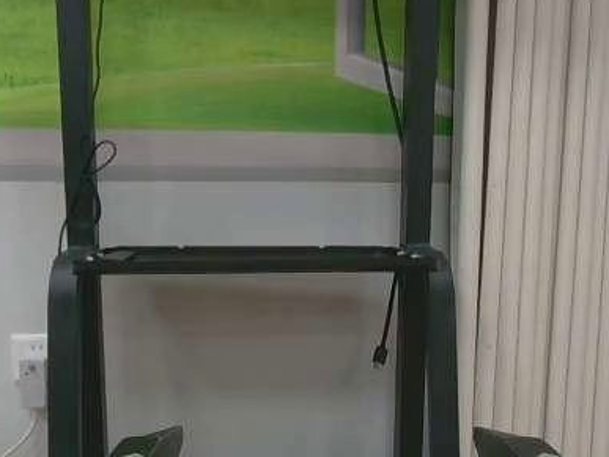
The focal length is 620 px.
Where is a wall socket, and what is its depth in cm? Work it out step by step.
Position in the image: (32, 361)
Edge pixels: (28, 334), (28, 408)
Size in pixels = 408 - 334 = 74 px
Real size: about 12.4 cm
Depth = focal length * real size / size in pixels = 620 * 12.4 / 74 = 103.9 cm
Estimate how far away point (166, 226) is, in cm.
104.0
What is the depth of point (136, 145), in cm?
100.9
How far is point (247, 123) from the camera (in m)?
1.030
